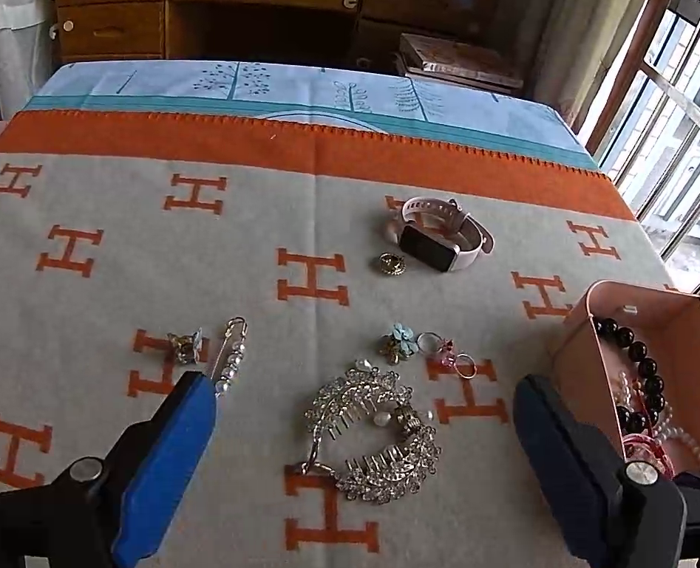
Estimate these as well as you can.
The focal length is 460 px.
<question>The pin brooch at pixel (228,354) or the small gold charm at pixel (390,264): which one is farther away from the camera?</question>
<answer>The small gold charm</answer>
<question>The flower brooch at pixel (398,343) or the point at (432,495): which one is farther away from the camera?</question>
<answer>The flower brooch at pixel (398,343)</answer>
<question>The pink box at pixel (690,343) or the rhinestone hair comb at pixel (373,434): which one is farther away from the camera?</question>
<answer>The pink box</answer>
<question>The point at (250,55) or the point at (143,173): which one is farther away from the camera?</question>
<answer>The point at (250,55)</answer>
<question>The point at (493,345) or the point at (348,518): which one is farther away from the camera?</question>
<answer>The point at (493,345)</answer>
